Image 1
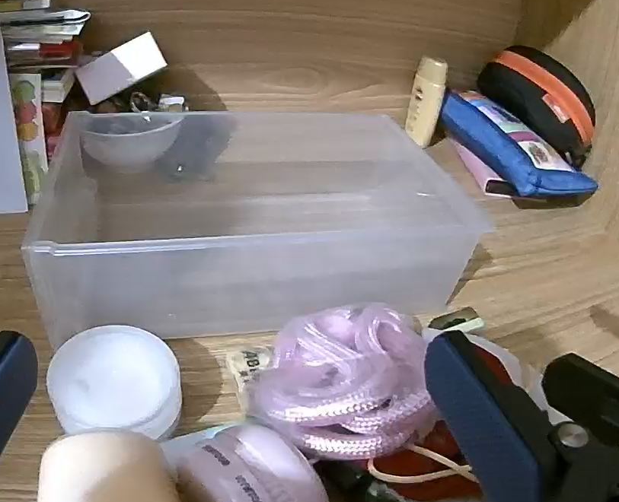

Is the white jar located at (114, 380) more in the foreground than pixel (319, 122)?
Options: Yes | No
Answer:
Yes
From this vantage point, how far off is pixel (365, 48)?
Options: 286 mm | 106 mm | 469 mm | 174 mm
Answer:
469 mm
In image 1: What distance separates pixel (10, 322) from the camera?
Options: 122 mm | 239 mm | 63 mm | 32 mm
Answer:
239 mm
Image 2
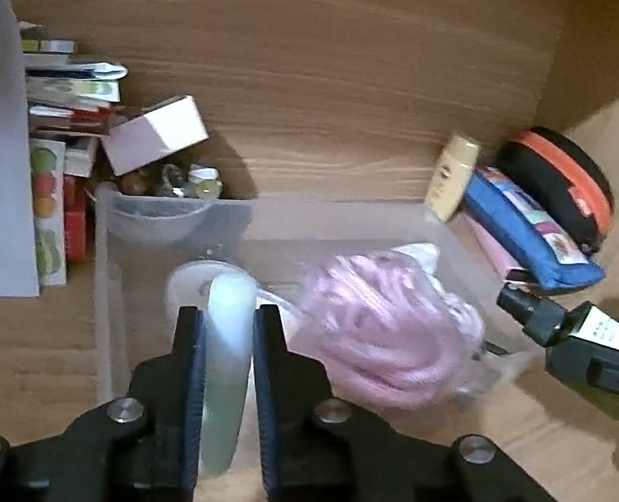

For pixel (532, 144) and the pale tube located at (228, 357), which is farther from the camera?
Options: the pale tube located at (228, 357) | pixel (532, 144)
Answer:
pixel (532, 144)
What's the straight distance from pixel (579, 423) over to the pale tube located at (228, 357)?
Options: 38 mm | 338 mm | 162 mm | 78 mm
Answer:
338 mm
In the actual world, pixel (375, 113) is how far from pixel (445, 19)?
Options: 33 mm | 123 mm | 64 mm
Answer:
123 mm
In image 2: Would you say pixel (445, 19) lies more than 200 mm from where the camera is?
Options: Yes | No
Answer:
Yes
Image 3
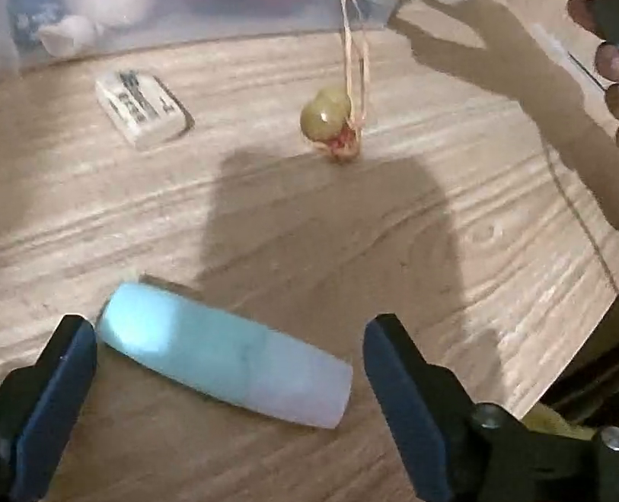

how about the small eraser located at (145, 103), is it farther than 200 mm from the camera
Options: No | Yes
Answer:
No
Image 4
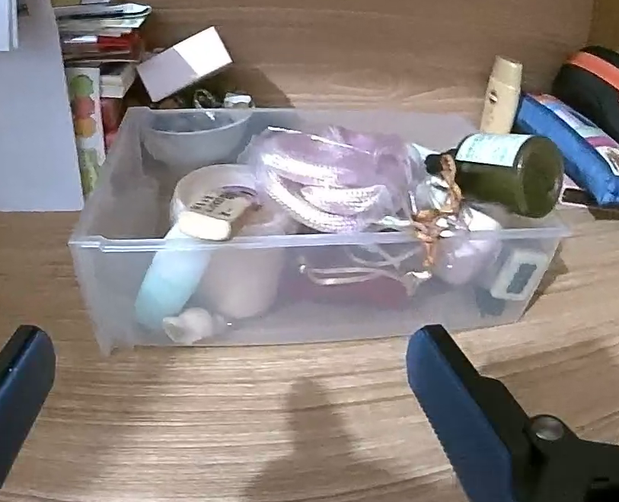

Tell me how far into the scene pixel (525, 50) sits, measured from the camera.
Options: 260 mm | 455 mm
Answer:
455 mm
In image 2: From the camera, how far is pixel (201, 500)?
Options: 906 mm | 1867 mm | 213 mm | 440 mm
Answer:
213 mm
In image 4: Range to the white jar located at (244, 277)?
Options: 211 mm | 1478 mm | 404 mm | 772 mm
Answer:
211 mm
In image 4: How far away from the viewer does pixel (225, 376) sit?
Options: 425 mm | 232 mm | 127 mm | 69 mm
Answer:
232 mm
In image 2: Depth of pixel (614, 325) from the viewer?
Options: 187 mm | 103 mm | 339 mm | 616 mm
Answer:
187 mm
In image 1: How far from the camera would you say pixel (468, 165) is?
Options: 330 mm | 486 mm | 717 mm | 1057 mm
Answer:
486 mm
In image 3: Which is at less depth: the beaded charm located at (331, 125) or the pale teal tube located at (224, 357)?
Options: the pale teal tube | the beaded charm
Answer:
the pale teal tube
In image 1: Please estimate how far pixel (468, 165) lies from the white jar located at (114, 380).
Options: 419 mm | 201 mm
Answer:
419 mm
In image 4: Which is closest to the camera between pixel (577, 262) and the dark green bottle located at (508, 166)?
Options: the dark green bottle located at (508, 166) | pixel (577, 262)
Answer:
the dark green bottle located at (508, 166)
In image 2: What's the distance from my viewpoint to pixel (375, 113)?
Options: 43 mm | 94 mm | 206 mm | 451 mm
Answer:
451 mm
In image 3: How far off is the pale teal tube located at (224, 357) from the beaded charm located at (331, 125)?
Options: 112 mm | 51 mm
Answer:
112 mm
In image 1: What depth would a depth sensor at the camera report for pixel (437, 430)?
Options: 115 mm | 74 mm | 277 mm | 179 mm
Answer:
179 mm
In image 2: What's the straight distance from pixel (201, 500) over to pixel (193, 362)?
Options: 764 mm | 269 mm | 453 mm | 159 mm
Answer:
159 mm
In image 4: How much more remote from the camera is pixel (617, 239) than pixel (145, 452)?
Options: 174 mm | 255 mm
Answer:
174 mm
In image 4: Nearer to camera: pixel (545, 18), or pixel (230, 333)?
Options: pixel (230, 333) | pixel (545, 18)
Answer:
pixel (230, 333)
